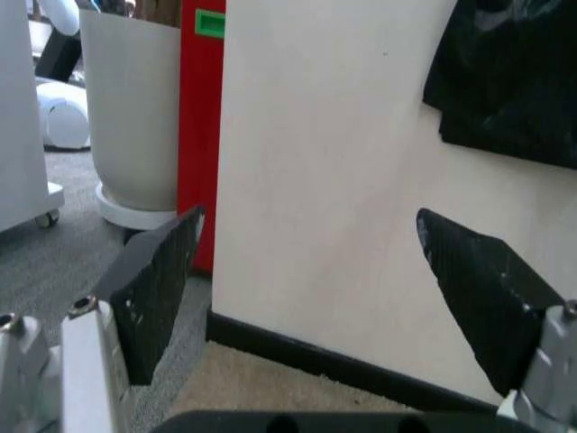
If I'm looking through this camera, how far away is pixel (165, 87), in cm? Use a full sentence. The camera is separated from pixel (165, 87) by 77.0cm.
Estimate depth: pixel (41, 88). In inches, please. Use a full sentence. Pixel (41, 88) has a depth from the camera of 56.0in.
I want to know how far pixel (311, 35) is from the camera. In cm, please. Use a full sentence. The estimated depth of pixel (311, 35) from the camera is 48.0cm.
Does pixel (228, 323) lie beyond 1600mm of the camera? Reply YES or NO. NO
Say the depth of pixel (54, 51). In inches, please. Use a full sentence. Seen from the camera, pixel (54, 51) lies at a depth of 61.1in.
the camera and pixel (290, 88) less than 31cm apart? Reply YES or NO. NO
